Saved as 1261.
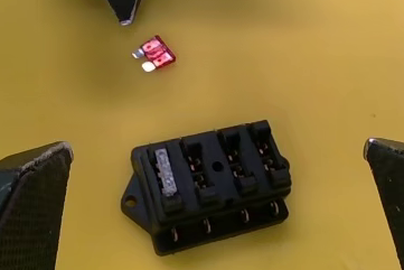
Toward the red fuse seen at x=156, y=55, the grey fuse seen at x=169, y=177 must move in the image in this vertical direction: up.
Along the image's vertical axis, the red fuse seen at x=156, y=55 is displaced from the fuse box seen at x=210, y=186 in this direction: up.
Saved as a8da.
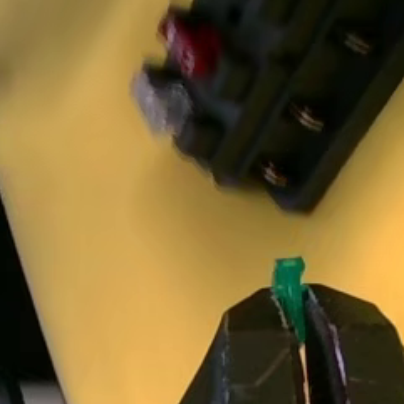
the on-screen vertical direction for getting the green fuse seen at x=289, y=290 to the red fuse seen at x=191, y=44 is up
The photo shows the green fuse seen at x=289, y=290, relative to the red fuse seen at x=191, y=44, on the right.
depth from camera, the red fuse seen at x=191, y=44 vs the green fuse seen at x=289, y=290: farther
